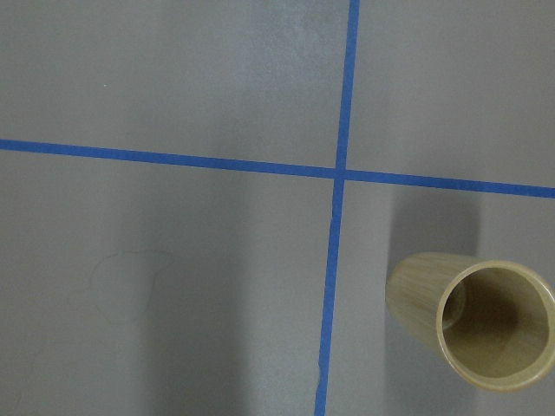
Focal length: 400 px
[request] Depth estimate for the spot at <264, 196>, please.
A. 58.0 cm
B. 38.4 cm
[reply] B
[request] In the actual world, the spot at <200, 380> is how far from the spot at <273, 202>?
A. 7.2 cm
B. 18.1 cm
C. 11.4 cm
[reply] B
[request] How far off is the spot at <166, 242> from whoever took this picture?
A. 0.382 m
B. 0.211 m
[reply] A
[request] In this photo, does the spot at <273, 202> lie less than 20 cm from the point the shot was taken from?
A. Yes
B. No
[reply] B
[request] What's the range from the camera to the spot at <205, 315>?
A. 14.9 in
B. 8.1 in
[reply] A
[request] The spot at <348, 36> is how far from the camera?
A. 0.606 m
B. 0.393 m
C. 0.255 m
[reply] B
